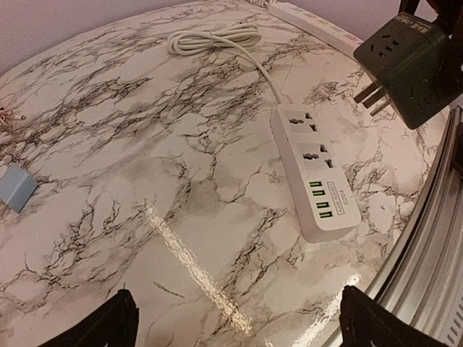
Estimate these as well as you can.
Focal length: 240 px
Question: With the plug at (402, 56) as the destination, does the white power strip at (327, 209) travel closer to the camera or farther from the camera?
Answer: Closer.

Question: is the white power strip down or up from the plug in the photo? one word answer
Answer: Down.

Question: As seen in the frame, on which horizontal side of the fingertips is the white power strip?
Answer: Right.

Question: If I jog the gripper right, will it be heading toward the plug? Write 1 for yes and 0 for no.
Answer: 1

